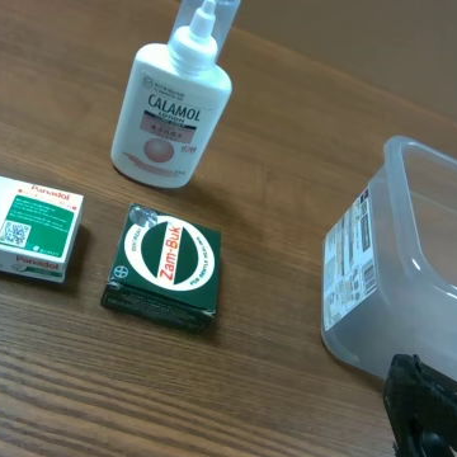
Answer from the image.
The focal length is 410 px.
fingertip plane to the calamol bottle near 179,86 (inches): 7.3
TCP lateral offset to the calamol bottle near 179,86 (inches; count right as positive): -0.2
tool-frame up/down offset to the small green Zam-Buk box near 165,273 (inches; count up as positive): -2.1
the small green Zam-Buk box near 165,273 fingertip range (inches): 5.4
